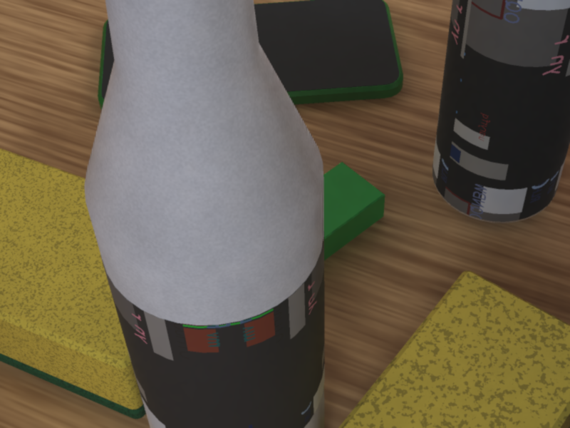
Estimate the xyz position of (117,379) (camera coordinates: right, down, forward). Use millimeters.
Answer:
(-57, 56, 339)

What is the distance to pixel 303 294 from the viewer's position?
0.258 meters

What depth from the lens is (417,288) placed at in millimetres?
393

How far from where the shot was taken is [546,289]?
39.1 centimetres

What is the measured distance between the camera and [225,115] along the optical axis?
0.696 ft

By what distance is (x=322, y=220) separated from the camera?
256 millimetres

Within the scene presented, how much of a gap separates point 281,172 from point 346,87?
0.773ft

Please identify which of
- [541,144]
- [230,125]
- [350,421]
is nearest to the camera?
[230,125]

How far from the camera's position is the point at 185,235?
22.5 centimetres

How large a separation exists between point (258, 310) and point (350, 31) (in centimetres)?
26.2

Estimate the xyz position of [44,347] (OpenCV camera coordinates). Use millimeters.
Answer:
(-84, 47, 347)

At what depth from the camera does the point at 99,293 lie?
0.349 m

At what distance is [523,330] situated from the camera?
339 mm

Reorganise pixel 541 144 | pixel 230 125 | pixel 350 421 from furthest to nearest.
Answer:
1. pixel 541 144
2. pixel 350 421
3. pixel 230 125

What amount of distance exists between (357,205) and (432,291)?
46mm

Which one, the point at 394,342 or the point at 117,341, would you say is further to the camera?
the point at 394,342

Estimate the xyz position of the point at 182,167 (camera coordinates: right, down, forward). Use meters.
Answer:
(-0.022, -0.010, 0.216)

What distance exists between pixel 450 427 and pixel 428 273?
0.093 meters

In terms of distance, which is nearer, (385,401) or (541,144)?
(385,401)

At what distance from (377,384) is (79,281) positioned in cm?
11.2

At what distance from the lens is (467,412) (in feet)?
1.048

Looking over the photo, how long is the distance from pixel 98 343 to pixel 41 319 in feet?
0.076

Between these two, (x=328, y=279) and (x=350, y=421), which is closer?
(x=350, y=421)
